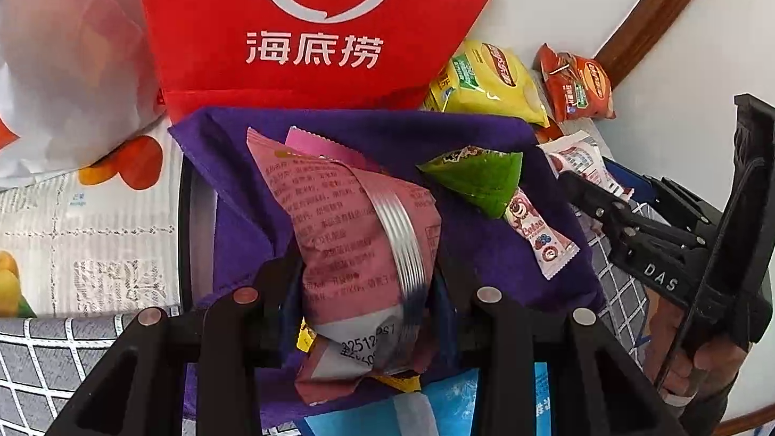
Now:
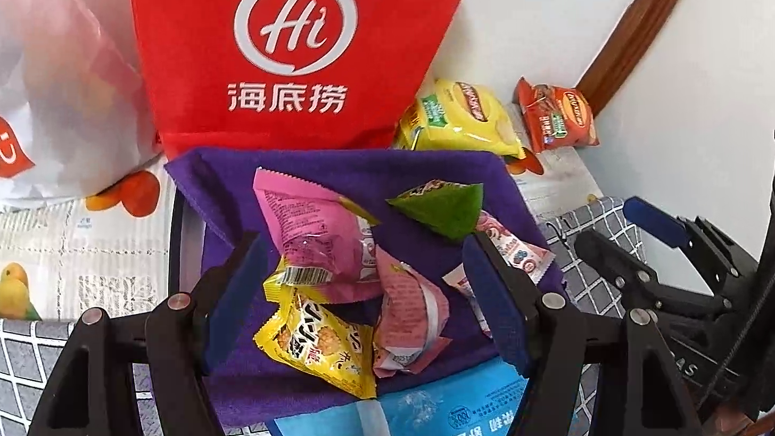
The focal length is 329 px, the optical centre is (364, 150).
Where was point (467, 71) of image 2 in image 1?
[492, 33]
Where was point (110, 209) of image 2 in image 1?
[107, 182]
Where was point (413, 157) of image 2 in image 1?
[446, 120]
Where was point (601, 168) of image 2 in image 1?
[616, 142]
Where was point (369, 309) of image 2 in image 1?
hidden
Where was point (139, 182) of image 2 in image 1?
[139, 149]
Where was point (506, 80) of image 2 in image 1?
[528, 45]
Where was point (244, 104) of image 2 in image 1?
[265, 55]
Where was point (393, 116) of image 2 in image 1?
[430, 74]
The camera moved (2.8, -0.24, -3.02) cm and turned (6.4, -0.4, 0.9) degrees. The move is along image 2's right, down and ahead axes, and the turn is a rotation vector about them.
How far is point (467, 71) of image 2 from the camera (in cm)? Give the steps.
Same point in image 1: (492, 33)
Lens distortion: too large to triangulate
Depth by eye ≈ 44.8 cm
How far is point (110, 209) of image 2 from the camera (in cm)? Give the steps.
Same point in image 1: (107, 182)
Lens distortion: too large to triangulate
Depth by eye ≈ 23.0 cm
